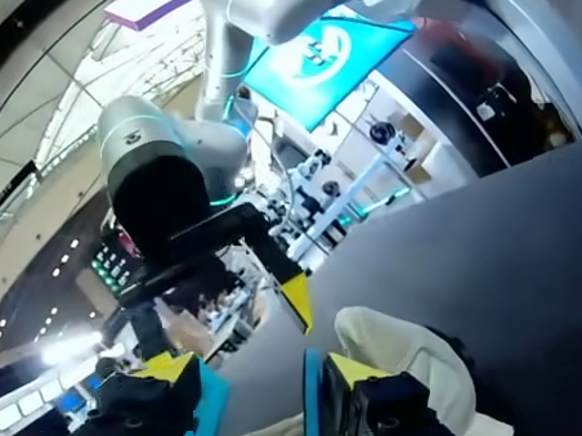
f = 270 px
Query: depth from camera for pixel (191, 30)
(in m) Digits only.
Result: 4.52
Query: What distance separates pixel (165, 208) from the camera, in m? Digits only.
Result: 0.18
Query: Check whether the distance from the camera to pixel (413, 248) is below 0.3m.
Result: No
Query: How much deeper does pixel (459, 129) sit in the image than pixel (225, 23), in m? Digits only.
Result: 1.18
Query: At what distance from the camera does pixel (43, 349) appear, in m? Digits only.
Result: 3.91
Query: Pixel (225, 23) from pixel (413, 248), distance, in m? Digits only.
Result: 0.50
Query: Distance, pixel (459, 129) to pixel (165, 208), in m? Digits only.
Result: 1.97
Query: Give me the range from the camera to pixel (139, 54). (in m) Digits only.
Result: 4.24
